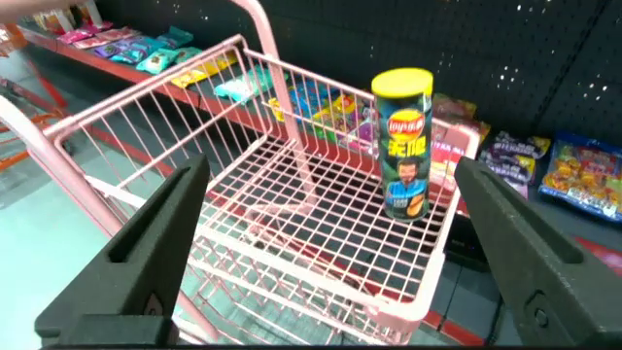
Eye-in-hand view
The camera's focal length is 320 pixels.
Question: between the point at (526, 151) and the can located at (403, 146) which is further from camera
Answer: The point at (526, 151)

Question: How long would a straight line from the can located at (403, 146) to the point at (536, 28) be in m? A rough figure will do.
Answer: Approximately 0.52 m

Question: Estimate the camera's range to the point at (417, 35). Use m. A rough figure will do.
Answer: Approximately 0.77 m

